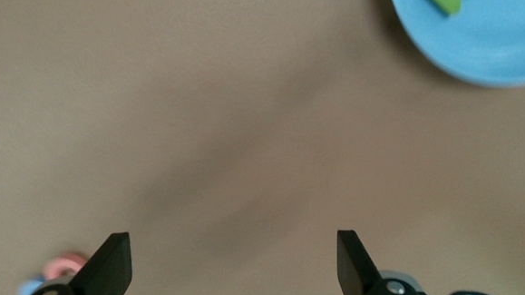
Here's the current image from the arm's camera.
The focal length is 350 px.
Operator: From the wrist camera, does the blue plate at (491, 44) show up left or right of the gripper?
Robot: Right.
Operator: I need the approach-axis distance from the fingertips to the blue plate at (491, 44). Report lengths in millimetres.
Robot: Approx. 114 mm.
